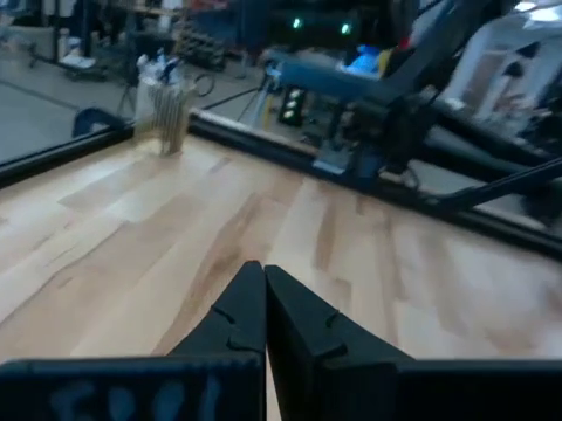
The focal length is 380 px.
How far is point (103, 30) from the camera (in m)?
3.929
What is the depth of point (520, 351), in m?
0.354
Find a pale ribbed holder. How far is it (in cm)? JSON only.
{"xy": [163, 99], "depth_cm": 53.2}
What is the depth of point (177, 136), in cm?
56.6
